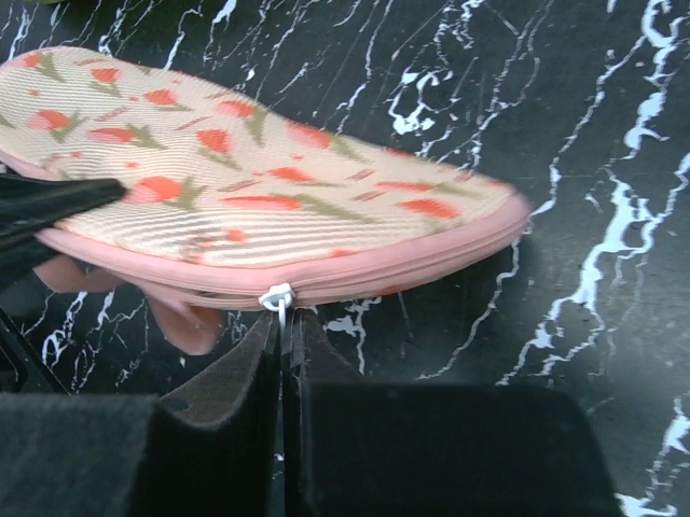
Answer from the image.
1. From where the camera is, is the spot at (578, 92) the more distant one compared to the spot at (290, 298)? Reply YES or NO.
YES
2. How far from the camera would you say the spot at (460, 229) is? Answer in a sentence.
The spot at (460, 229) appears at a camera distance of 16.1cm.
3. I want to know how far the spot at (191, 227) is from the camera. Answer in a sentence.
The camera sees the spot at (191, 227) at a depth of 14.7cm.
